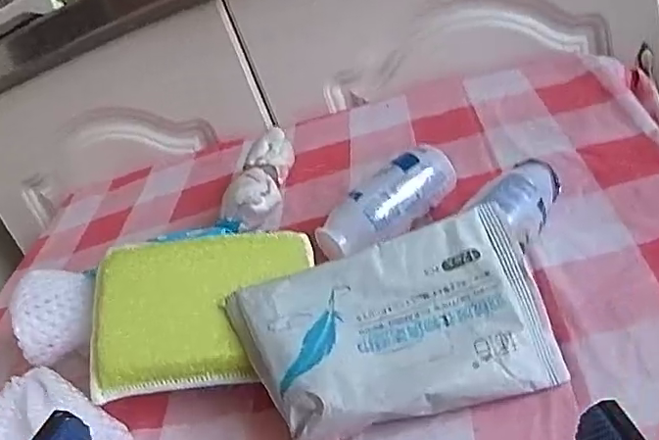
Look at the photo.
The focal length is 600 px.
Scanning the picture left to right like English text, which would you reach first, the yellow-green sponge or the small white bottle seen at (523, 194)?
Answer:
the yellow-green sponge
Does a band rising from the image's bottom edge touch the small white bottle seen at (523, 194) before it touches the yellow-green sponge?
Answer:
no
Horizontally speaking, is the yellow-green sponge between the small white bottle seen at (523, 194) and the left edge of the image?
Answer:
yes
